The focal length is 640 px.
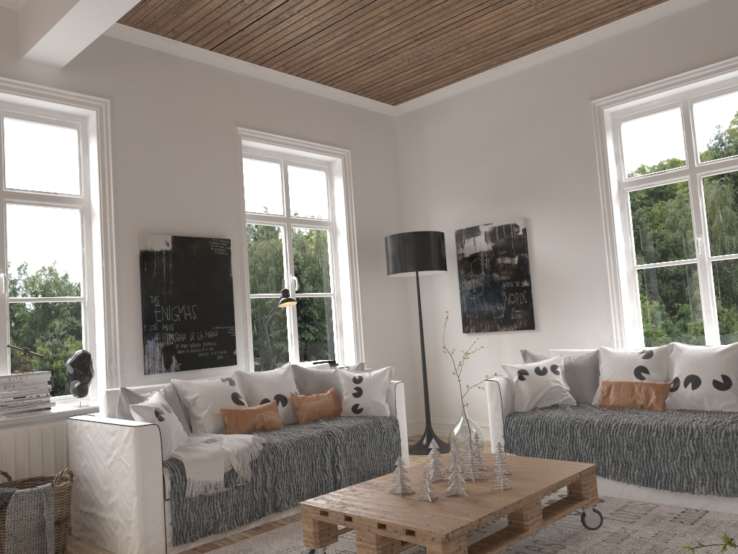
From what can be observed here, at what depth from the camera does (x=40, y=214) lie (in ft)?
12.9

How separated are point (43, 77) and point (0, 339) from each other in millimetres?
1573

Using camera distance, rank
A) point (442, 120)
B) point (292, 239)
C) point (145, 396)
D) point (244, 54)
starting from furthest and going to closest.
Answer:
point (442, 120)
point (292, 239)
point (244, 54)
point (145, 396)

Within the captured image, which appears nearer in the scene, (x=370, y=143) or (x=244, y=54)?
(x=244, y=54)

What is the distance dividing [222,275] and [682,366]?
3020 mm

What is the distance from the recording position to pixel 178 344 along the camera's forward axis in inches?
167

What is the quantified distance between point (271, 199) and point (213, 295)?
44.4 inches

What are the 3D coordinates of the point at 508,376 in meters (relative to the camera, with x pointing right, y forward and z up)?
(0.91, 4.16, -0.65)

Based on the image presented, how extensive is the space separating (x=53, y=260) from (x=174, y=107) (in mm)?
1333

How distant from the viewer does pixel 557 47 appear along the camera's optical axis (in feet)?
16.2

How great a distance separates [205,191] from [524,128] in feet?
8.48

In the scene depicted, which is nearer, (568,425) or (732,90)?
(568,425)

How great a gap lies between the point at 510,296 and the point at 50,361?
340 centimetres

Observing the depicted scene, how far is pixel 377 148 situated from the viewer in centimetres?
595

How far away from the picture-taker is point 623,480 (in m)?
3.42

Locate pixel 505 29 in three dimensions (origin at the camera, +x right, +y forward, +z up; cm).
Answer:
(99, 462, 179)

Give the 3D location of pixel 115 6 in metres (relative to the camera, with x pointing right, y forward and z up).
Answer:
(-1.28, 3.23, 1.36)

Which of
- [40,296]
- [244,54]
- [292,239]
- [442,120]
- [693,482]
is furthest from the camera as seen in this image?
[442,120]

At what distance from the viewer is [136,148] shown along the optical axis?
422 centimetres

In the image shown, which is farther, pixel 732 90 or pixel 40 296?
pixel 732 90

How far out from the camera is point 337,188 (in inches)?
224

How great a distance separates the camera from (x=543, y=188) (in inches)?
200

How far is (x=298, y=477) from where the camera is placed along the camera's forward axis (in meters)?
3.61
